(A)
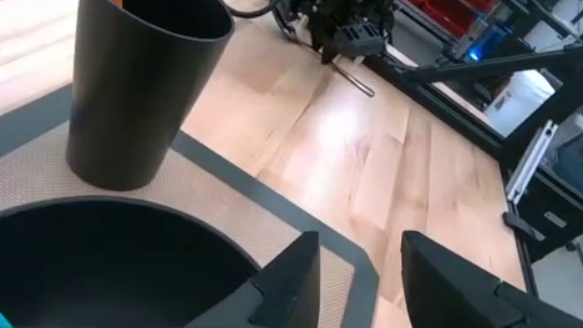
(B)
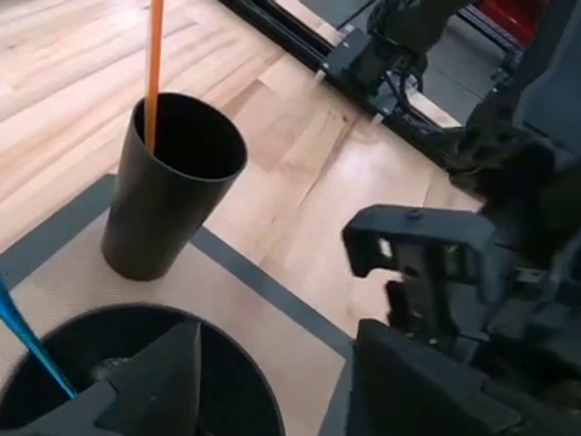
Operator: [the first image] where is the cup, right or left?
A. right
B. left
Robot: B.
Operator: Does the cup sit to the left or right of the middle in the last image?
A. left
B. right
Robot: A.
